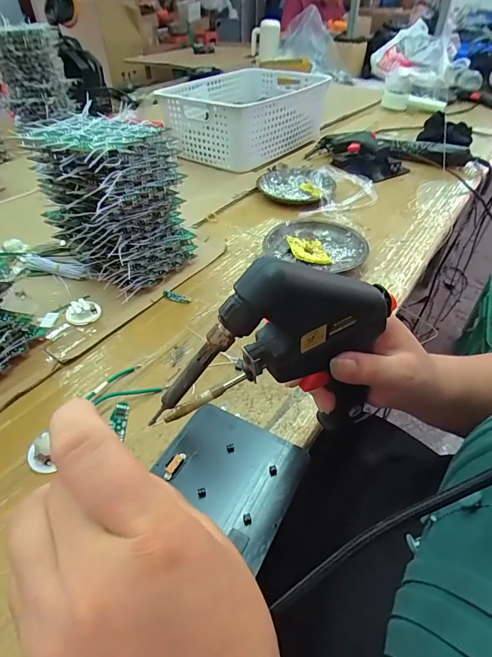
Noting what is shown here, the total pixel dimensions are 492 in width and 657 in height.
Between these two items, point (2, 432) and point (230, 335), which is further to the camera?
point (2, 432)

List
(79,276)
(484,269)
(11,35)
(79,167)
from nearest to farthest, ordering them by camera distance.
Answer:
(79,167) < (79,276) < (11,35) < (484,269)

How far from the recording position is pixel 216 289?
0.50 metres

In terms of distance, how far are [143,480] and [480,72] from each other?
154.3 centimetres

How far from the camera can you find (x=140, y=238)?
465 millimetres

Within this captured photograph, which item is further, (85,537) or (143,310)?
(143,310)

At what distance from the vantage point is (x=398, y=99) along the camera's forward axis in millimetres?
1108

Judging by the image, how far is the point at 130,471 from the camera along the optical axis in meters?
0.12

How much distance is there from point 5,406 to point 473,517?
0.39 m

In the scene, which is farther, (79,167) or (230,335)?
(79,167)

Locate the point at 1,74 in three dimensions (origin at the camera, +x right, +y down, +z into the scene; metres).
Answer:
(-0.549, -0.570, 0.834)

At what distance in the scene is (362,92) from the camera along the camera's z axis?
1267mm

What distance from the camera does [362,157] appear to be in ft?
2.65

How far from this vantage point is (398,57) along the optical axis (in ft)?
4.41

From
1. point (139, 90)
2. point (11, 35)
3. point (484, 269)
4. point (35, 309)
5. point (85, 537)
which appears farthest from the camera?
point (484, 269)

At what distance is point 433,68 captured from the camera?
1.20m

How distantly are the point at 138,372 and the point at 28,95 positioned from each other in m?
0.85

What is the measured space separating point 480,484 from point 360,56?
1.69 meters

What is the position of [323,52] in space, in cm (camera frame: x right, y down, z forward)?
(29.1, -103.6, 139.1)

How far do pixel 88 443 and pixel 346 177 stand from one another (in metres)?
0.76

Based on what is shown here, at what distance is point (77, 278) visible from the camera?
0.50 meters

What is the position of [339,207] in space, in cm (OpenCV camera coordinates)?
(16.7, -21.6, 66.0)

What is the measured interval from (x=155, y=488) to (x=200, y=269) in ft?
1.42
